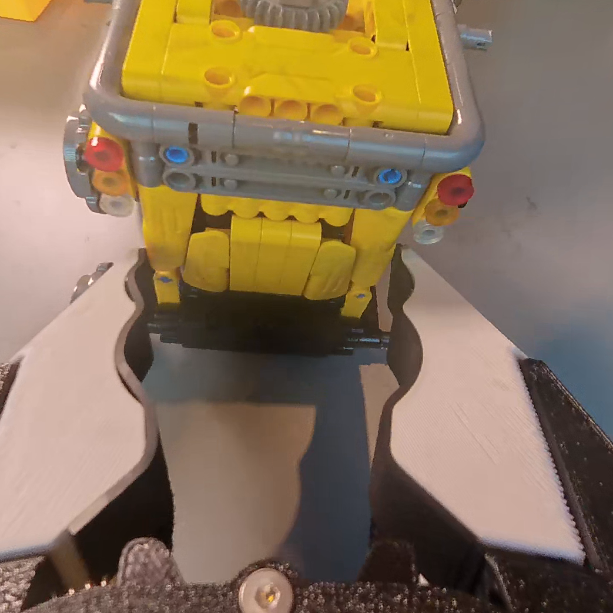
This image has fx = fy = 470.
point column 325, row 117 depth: 10.0 centimetres
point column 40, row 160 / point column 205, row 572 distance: 19.9 centimetres
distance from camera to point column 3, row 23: 27.2 centimetres
